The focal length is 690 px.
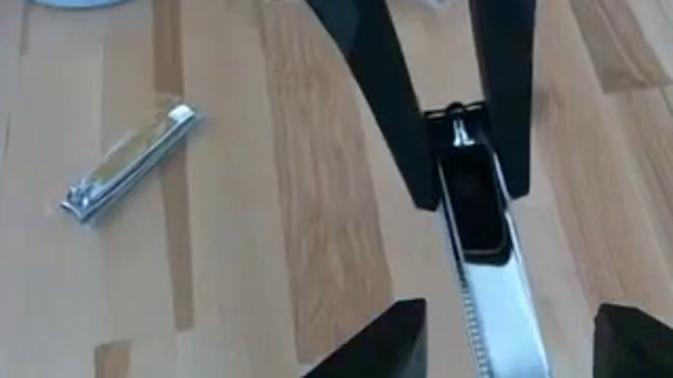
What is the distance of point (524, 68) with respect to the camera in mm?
136

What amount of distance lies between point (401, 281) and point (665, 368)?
0.247 meters

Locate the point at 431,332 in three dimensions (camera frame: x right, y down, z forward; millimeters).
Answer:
(43, 65, 306)

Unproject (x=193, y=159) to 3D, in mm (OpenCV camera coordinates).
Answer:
(-71, -15, 364)

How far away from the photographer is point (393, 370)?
7.8 centimetres

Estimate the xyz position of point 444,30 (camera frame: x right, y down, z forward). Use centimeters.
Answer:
(6.1, -9.0, 38.7)

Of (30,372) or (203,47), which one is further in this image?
(203,47)

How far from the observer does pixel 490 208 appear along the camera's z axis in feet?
0.433

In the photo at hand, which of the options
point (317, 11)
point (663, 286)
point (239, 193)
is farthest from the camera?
point (239, 193)

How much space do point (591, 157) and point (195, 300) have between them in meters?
0.206

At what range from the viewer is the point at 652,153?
336 mm

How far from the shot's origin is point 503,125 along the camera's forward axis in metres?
0.137

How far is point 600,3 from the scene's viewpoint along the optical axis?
38.6 cm

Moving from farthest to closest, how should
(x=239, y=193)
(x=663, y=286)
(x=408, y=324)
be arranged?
(x=239, y=193) > (x=663, y=286) > (x=408, y=324)

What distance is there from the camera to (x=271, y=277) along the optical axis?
329 millimetres

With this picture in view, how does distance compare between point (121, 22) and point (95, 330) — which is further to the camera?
point (121, 22)

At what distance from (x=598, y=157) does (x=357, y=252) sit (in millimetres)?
132

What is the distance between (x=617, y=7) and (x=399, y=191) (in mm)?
174

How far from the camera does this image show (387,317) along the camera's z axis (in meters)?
0.096

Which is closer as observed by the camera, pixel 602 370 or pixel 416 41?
pixel 602 370

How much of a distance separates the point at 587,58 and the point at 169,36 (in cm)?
23.3

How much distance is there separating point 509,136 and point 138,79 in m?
0.294

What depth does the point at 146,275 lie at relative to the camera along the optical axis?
336 millimetres
